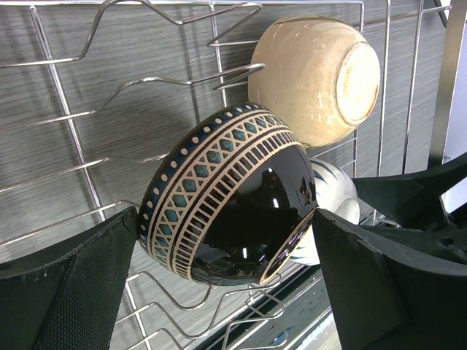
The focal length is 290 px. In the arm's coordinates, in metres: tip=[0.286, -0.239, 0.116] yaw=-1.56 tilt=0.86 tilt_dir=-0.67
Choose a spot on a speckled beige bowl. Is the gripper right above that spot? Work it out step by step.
Speckled beige bowl: pixel (310, 76)
Spot straight below the gripper: (227, 211)
Gap right in the image ≈ 0.078 m
Gap up in the image ≈ 0.072 m
Image right, in the arm's axes = (cos(yaw), sin(yaw)) = (cos(-1.56), sin(-1.56)) = (0.011, -1.000)
Image up, in the arm's axes = (-sin(yaw), cos(yaw)) = (1.000, 0.011)
Move = gap right × image right + gap up × image up = 0.078 × (0.011, -1.000) + 0.072 × (1.000, 0.011) = (0.073, -0.077) m
Target = tip + move = (0.286, -0.239) + (0.073, -0.077) = (0.359, -0.316) m
Length of the move = √(0.073² + (-0.077)²) = 0.106 m
Lined up (within 0.02 m)? 0.106 ≥ 0.02, so no
